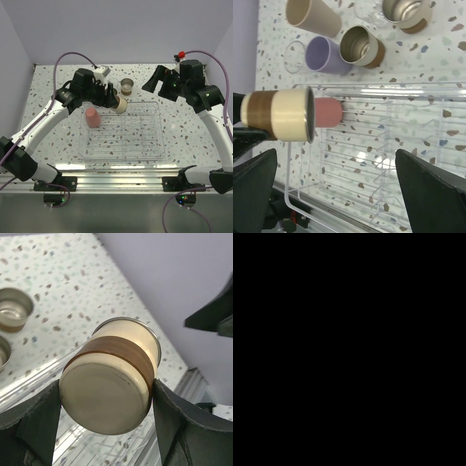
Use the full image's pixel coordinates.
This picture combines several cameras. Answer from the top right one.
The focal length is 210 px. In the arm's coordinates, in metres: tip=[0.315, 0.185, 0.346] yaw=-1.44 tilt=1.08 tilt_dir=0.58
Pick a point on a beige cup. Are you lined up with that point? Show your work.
Beige cup: at (313, 18)
Going straight down, the gripper lands at: (442, 143)
Error right in the image ~ -0.230 m
Error up in the image ~ 0.279 m
Image right, in the arm's axes = (cos(yaw), sin(yaw)) = (cos(-1.44), sin(-1.44)) = (0.130, -0.991)
Image up, in the arm's axes = (-sin(yaw), cos(yaw)) = (0.991, 0.130)
Move = error right * image right + error up * image up = -0.230 * (0.130, -0.991) + 0.279 * (0.991, 0.130) = (0.247, 0.264) m
Target = tip + move = (0.315, 0.185) + (0.247, 0.264) = (0.562, 0.449) m
Length of the move = sqrt(0.247**2 + 0.264**2) = 0.362 m
Lined up (within 0.02 m)? 0.362 >= 0.02, so no
